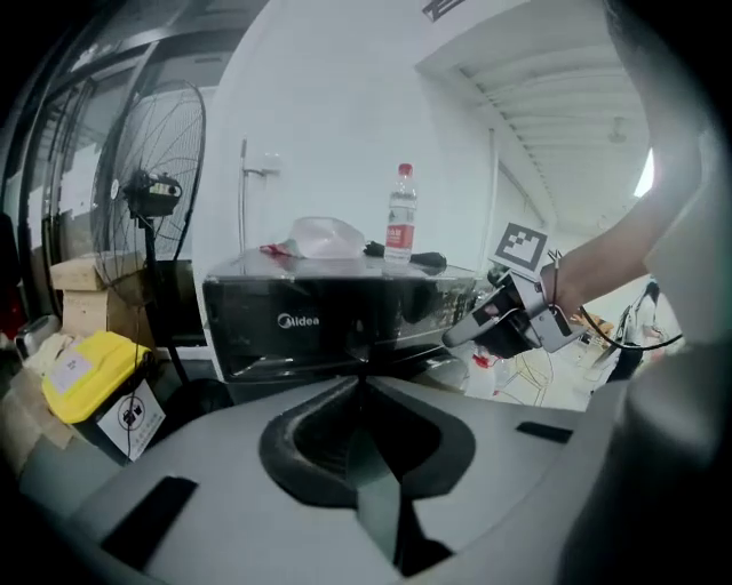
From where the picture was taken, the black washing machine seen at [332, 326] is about 21cm away.
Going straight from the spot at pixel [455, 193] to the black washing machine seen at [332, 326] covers 155cm.
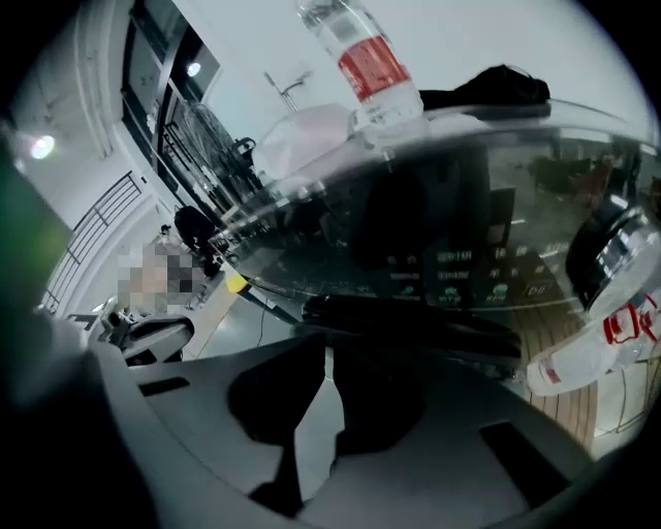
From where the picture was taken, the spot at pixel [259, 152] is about 24cm away.
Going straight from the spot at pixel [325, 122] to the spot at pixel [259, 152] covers 13cm.
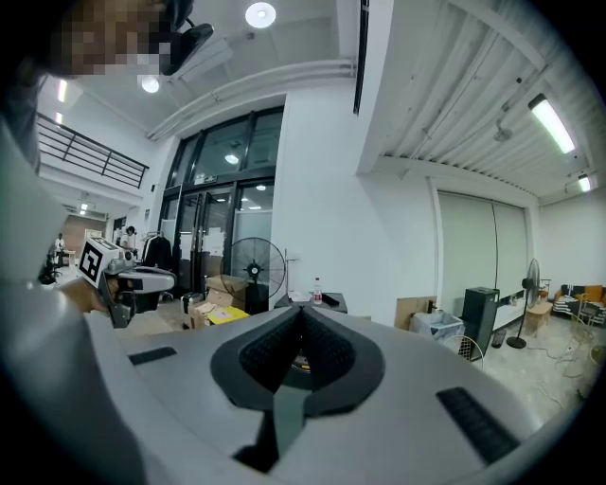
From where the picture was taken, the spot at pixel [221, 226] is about 252cm away.
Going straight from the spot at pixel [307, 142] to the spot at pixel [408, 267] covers 231cm.
